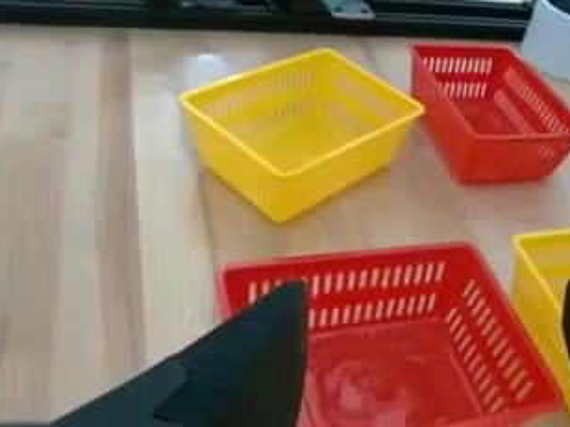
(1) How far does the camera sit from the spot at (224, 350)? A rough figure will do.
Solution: ~8 cm
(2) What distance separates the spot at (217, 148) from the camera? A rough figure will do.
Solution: ~42 cm
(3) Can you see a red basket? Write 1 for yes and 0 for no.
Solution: 1
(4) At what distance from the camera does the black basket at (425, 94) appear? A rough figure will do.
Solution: no black basket in this image
